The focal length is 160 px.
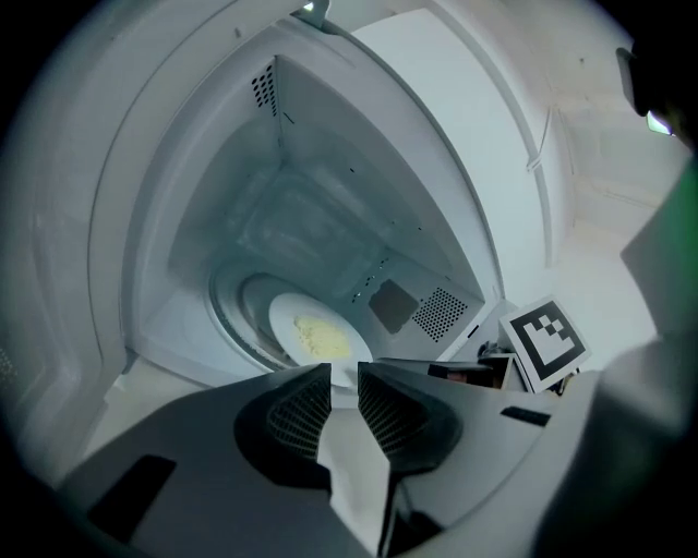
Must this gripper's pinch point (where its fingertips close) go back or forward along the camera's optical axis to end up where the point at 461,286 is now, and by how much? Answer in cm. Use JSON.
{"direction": "forward", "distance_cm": 8.2}

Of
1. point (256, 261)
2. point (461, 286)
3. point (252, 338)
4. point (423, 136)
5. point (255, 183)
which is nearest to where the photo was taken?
point (423, 136)

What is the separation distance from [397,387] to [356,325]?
26.5 centimetres

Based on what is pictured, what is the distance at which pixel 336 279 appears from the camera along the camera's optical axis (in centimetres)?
38.2

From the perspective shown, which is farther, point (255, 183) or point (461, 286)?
point (255, 183)

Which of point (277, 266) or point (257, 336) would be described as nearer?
point (257, 336)

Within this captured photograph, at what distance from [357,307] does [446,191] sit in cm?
29.5

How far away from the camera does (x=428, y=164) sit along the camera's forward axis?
0.079 metres

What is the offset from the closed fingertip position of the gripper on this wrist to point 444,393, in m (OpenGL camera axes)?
(0.034, 0.004, 0.053)

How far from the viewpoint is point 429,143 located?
7.3cm

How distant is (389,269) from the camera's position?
34.3cm

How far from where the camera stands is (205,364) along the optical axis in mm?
100

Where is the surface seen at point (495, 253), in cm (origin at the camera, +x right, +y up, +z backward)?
(14.6, 2.8, -13.0)

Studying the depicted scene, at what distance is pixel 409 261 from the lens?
31.0 centimetres

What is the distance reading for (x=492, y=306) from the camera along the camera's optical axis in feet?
0.612

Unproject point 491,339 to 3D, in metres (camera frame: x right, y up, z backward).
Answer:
(0.200, -0.082, -0.181)

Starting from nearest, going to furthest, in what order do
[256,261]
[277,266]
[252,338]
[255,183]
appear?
[252,338]
[255,183]
[256,261]
[277,266]

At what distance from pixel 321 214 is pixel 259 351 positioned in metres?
0.278

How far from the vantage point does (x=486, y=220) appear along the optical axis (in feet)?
0.346

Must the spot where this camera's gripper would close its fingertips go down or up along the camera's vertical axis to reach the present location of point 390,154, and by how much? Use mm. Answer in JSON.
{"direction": "up", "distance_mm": 123}

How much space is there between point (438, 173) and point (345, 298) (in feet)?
1.106

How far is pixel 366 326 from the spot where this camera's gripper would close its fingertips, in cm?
20.3

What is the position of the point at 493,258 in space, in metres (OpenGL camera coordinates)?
(0.150, 0.023, -0.137)

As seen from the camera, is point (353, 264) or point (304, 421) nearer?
point (304, 421)

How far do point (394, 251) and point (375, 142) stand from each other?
0.959ft

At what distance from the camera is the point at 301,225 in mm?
320

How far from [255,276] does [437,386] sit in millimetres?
257
